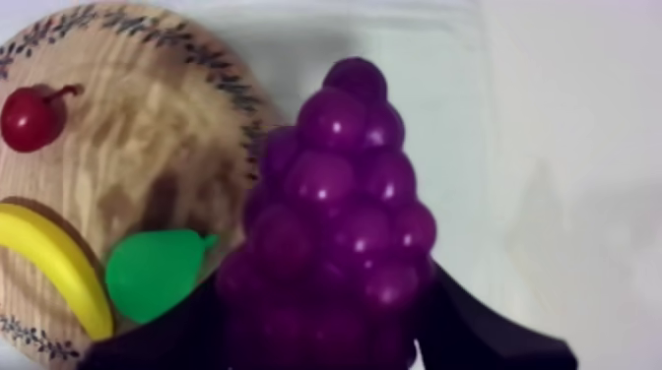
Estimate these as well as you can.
In the comparison between pixel (x=640, y=181) and pixel (x=499, y=187), the closer to the camera is pixel (x=640, y=181).
distance from pixel (x=499, y=187) to pixel (x=621, y=100) is roughly 6.5 in
The camera is separated from pixel (x=126, y=216) by 10.2 in.
Checking pixel (x=46, y=98) against pixel (x=117, y=198), the one with less depth is pixel (x=46, y=98).
Pixel (x=646, y=247) sits 10.3 in from the camera.
Pixel (x=621, y=100) lies at roughly 10.5 in from the camera.
Measured in 3D, the distance from pixel (x=117, y=198) to pixel (x=46, y=98) is 3.7 in.
